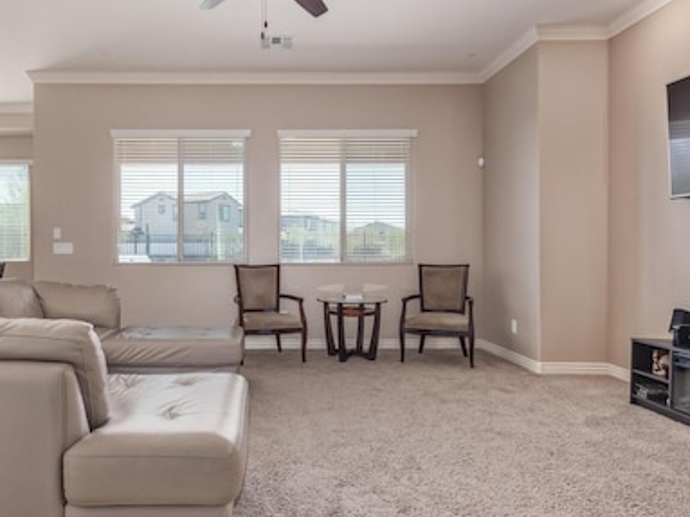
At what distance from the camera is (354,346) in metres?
5.94

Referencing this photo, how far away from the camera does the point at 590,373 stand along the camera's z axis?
507 cm

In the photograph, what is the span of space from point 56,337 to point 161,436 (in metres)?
0.46

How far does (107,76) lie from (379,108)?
288 cm

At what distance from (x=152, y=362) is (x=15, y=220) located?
4.95 m

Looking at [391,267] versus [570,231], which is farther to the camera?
[391,267]

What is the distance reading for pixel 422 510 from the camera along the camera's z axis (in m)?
2.36

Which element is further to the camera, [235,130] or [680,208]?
[235,130]

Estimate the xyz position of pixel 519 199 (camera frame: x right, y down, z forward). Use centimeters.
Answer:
(153, -54, 535)

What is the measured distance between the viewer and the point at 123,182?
563 cm

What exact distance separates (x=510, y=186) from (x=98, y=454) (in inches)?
186

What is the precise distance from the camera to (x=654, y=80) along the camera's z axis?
453cm

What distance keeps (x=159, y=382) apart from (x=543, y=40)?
4287mm

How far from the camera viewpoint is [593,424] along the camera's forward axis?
147 inches

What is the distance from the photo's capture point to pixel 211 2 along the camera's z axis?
3.29 metres

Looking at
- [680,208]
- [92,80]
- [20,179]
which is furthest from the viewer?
[20,179]

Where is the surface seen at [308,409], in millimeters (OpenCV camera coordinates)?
(-259, 1007, 3738)

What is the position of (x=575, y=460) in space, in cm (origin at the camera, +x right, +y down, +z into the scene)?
(115, 103, 308)

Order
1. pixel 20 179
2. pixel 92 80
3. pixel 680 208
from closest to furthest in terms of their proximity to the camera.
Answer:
1. pixel 680 208
2. pixel 92 80
3. pixel 20 179

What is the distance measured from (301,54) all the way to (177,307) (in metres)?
2.83

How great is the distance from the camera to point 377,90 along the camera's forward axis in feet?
19.7

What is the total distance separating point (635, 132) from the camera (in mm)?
4741

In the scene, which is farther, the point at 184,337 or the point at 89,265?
the point at 89,265
